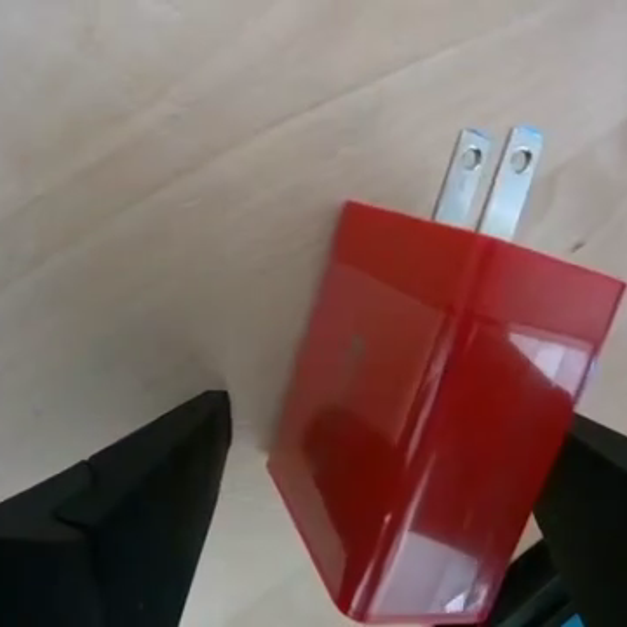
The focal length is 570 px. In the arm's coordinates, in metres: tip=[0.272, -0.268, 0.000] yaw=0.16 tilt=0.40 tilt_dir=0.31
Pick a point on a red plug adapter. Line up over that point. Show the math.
Red plug adapter: pixel (441, 410)
Where the gripper would land: (367, 417)
Gap right in the image ≈ -0.005 m (measured in the arm's xy plane; from this camera angle, the point appears right of the landing spot)
Gap up in the image ≈ 0.017 m
Image right, in the arm's axes = (cos(yaw), sin(yaw)) = (cos(0.16), sin(0.16)) = (0.987, 0.159)
Image up, in the arm's axes = (-sin(yaw), cos(yaw)) = (-0.159, 0.987)
Move = gap right × image right + gap up × image up = -0.005 × (0.987, 0.159) + 0.017 × (-0.159, 0.987) = (-0.008, 0.016) m
Target = tip + move = (0.272, -0.268) + (-0.008, 0.016) = (0.264, -0.252) m
Length of the move = √((-0.008)² + 0.016²) = 0.018 m
Lined up before the move (within 0.02 m)? 0.018 < 0.02, so yes
